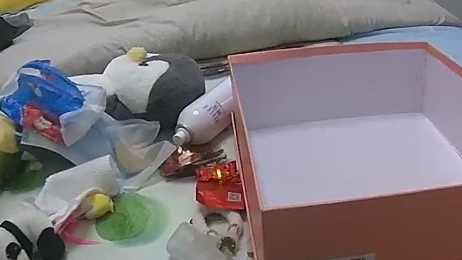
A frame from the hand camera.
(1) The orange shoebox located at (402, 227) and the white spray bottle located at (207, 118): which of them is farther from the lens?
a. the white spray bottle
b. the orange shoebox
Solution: a.
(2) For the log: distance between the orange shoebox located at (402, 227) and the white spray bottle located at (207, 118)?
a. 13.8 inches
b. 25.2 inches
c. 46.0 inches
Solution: a.
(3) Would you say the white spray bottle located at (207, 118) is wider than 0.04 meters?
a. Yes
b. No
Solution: a.
